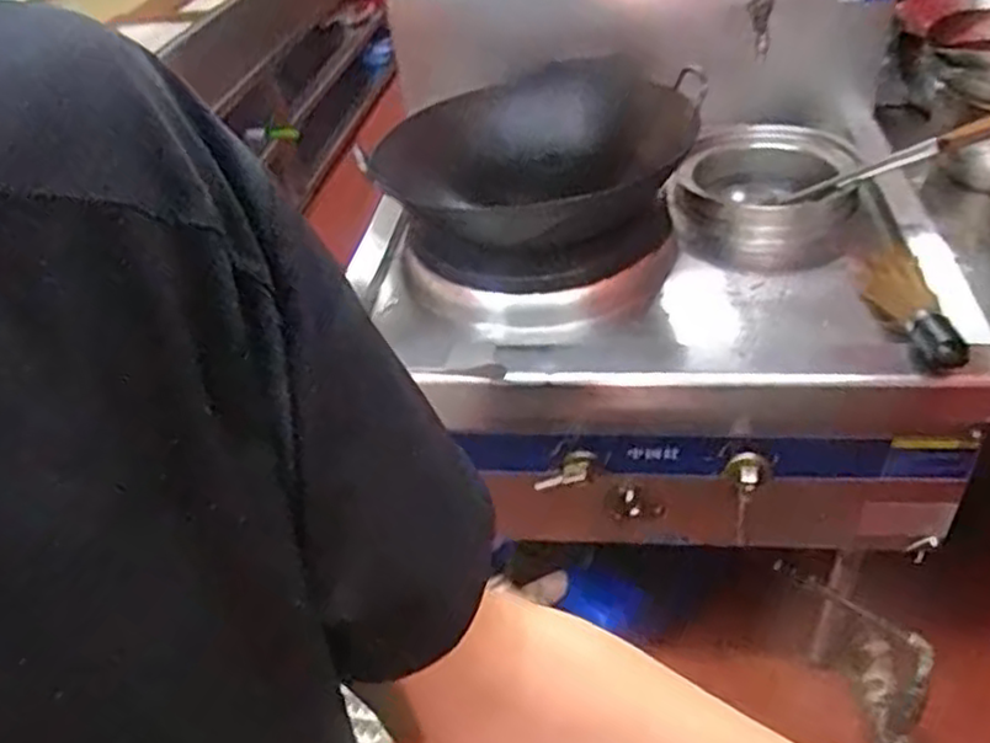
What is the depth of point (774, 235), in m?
1.30
